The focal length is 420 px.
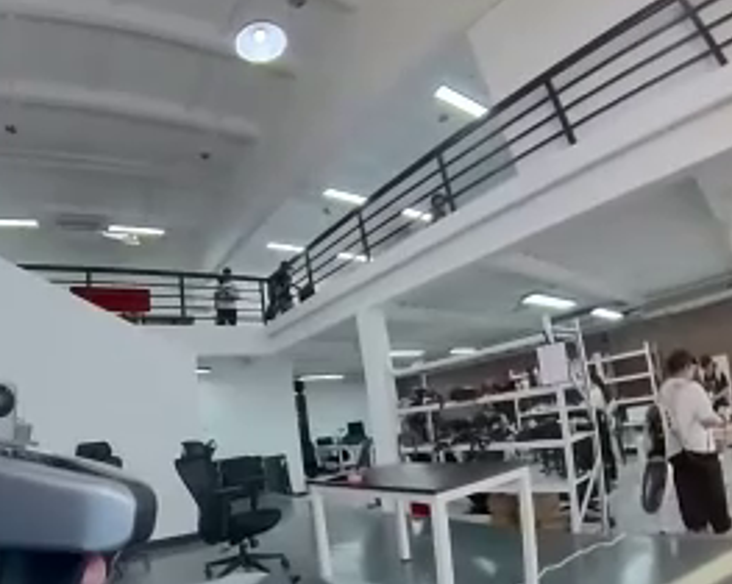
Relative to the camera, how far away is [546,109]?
10.975 feet

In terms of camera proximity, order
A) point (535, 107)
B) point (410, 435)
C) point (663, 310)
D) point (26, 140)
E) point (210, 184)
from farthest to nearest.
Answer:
point (210, 184)
point (663, 310)
point (26, 140)
point (410, 435)
point (535, 107)

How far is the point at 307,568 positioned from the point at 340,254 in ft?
12.146

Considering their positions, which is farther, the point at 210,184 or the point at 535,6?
the point at 210,184

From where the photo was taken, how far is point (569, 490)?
9.248 ft

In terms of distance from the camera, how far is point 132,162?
6.108 metres

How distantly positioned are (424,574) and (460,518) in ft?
5.027

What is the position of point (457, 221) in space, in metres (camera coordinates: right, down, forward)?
(0.789, -0.613, 3.656)

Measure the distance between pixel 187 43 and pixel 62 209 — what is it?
403.9cm

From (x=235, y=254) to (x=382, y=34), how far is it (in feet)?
15.815

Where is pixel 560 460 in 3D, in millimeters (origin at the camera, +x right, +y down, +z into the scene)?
(1810, 1464, 3524)

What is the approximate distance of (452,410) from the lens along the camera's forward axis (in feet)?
12.492

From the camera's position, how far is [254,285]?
275.29 inches

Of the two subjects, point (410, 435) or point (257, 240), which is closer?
point (410, 435)

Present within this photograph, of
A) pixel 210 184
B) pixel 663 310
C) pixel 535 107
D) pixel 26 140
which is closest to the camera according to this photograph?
pixel 535 107

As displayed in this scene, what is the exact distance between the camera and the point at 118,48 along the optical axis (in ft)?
14.793

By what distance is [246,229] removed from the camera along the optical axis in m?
7.163

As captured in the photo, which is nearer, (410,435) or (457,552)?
(457,552)

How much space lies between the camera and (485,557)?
2510mm

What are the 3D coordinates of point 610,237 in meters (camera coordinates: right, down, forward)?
(2.614, -0.626, 4.330)

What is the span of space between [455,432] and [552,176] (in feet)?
7.836

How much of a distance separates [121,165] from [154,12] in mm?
2663

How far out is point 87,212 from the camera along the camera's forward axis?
6.761m
